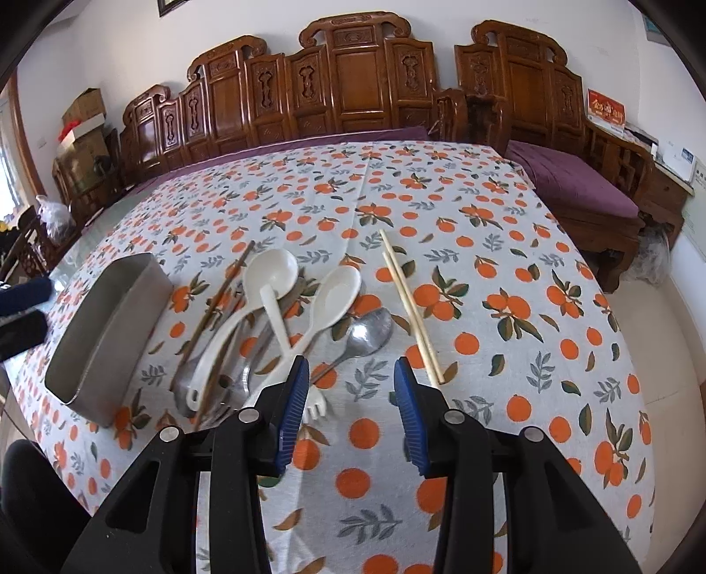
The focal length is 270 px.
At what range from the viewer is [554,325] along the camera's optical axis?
196 millimetres

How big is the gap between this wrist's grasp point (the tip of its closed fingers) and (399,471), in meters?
0.08

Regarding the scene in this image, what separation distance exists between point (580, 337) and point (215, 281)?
388 mm

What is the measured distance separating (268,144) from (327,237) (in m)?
1.19

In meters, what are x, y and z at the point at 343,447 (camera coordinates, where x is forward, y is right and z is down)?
(0.159, -0.005, 0.098)

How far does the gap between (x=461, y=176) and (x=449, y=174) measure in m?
0.02

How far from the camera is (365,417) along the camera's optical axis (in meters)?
0.17

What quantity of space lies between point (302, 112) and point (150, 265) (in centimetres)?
118.8

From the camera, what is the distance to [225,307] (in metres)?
0.26

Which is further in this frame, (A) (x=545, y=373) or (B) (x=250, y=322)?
(B) (x=250, y=322)

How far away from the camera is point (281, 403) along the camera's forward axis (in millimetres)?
87

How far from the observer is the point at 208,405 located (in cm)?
18.5

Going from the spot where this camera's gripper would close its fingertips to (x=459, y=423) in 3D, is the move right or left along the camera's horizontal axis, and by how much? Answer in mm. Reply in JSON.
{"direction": "right", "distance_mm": 33}

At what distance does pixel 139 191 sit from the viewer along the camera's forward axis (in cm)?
118.7

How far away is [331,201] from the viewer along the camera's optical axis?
383 millimetres

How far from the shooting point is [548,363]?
175mm

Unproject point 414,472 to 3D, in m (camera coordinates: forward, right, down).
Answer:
(0.142, 0.040, 0.109)

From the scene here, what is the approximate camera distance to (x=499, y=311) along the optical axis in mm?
216

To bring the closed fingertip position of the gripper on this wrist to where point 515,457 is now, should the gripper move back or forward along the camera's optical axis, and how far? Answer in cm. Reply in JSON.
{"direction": "back", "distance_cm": 6.9}

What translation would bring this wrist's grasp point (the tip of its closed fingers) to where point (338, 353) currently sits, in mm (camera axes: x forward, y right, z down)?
(80, -11, 6)

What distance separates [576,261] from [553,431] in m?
0.22

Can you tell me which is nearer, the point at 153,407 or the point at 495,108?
the point at 153,407

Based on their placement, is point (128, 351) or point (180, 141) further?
point (180, 141)

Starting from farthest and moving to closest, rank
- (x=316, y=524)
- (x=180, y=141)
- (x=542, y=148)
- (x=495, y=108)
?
(x=180, y=141)
(x=542, y=148)
(x=495, y=108)
(x=316, y=524)

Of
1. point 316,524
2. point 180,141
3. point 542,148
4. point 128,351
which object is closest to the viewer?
point 316,524

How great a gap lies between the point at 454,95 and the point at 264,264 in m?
0.69

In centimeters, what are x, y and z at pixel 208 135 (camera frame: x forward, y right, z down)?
(117.6, -80.8, -91.7)
